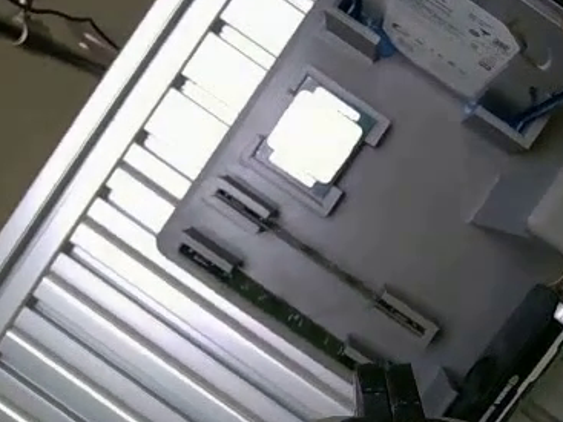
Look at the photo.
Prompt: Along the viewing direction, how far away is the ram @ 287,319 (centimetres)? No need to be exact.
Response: 33 cm

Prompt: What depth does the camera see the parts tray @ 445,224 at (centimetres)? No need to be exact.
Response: 34 cm

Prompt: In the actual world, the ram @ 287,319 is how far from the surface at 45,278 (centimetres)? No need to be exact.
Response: 15 cm

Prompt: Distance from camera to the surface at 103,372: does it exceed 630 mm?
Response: no

